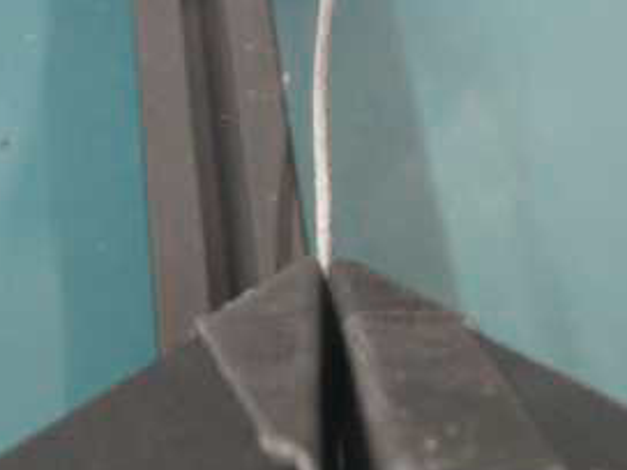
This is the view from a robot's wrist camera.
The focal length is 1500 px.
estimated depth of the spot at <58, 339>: 9 in
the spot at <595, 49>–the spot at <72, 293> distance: 4 in
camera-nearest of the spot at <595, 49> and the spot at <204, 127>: the spot at <204, 127>
